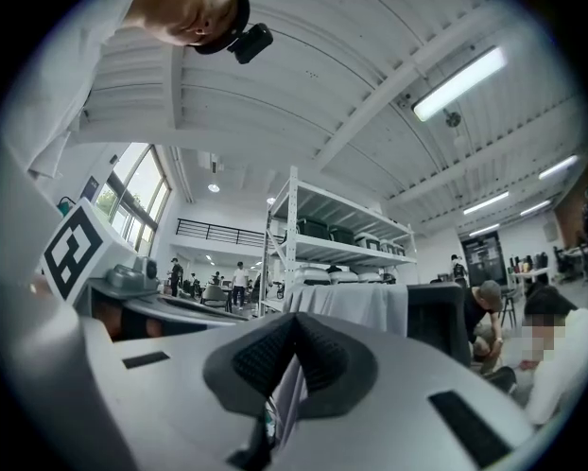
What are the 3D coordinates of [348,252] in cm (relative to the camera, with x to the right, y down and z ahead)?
(43.4, 13.9, 109.2)

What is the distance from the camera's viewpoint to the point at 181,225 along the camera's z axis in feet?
19.05

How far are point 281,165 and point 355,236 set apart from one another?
4.275 ft

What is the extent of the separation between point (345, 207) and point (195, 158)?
18.625 feet

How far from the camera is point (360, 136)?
1.54 m

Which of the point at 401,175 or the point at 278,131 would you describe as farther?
the point at 401,175

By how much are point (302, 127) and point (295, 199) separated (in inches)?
48.09

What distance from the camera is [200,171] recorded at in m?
4.93

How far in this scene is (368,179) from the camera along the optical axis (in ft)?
7.39

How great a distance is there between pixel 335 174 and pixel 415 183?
1649mm

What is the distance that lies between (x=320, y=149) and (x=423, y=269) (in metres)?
5.13

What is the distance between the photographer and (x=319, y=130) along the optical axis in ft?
5.02

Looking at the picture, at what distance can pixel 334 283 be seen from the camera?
1084mm

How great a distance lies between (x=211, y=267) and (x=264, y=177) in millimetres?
4926

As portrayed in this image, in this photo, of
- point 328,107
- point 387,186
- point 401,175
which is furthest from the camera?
point 387,186

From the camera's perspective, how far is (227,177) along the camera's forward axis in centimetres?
533.9

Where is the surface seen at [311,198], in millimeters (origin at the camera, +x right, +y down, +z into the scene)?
(146, -314, 1172)

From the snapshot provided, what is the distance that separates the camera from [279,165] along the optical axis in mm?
1783

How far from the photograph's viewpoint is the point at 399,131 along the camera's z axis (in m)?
1.34

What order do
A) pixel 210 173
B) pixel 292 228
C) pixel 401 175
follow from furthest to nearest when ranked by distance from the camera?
pixel 210 173 → pixel 401 175 → pixel 292 228

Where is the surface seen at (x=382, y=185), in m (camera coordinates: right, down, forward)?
(1.660, -0.942, 2.359)

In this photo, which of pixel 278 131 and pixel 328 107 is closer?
pixel 328 107

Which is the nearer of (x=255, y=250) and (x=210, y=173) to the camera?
(x=210, y=173)
